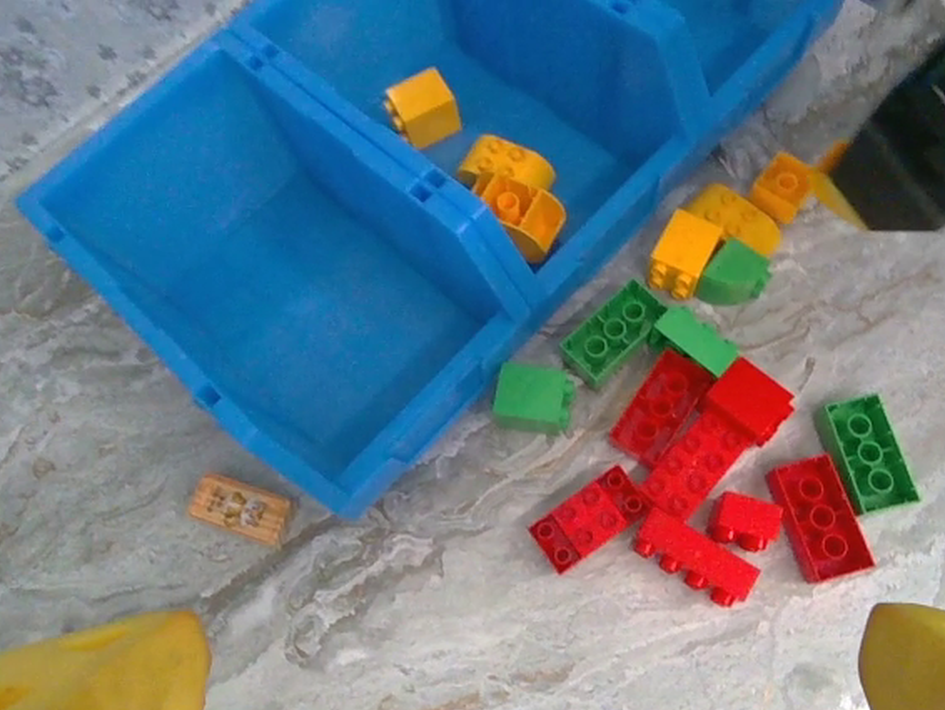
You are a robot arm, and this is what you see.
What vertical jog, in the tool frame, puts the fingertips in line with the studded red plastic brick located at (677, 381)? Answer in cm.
8.5cm down
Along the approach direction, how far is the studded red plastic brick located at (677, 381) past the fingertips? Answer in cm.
Approx. 28.4cm
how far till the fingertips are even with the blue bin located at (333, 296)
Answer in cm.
Approx. 35.6cm
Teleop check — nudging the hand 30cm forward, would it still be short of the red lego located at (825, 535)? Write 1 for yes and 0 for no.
0
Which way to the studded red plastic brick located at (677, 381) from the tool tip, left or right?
Right
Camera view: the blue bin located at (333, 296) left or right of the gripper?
Left
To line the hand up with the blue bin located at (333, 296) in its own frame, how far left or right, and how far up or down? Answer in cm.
13.1cm left / 5.6cm down
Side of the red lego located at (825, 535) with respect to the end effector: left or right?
Right
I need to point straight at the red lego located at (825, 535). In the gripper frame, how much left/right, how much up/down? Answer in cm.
15.9cm right / 14.5cm down
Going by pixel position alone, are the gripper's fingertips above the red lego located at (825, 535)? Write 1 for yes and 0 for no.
0
